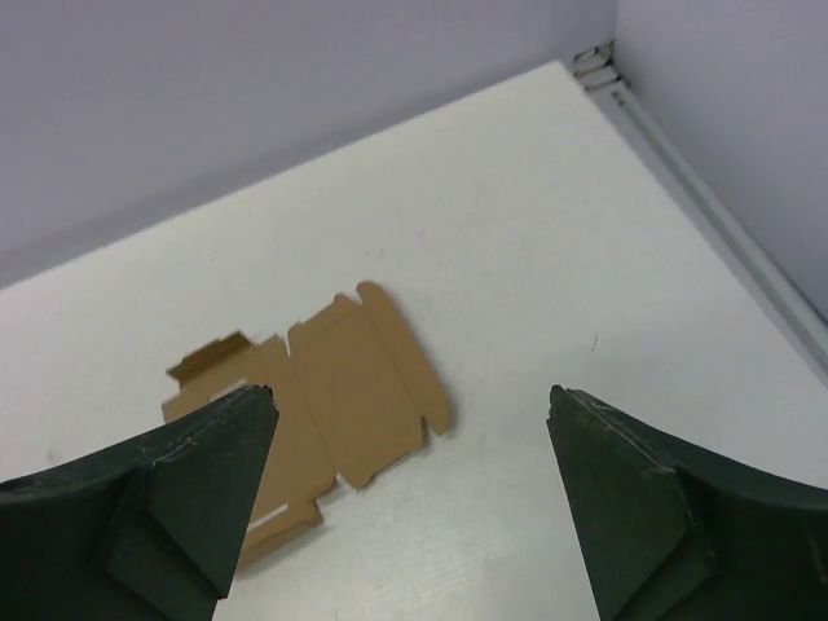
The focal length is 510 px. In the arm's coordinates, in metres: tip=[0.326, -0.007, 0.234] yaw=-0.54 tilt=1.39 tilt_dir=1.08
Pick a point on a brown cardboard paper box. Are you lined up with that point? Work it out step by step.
Brown cardboard paper box: at (357, 387)
Going straight down, the gripper lands at: (497, 501)
Error right in the picture ~ -0.108 m
Error up in the picture ~ 0.095 m
Picture right, in the arm's axes = (cos(yaw), sin(yaw)) = (cos(-0.54), sin(-0.54)) = (0.858, -0.514)
Picture up, in the arm's axes = (-sin(yaw), cos(yaw)) = (0.514, 0.858)
Move = error right * picture right + error up * picture up = -0.108 * (0.858, -0.514) + 0.095 * (0.514, 0.858) = (-0.044, 0.137) m
Goal = tip + move = (0.326, -0.007) + (-0.044, 0.137) = (0.282, 0.130) m
Length of the move = sqrt((-0.044)**2 + 0.137**2) = 0.144 m
Lined up (within 0.02 m)? 0.144 >= 0.02, so no
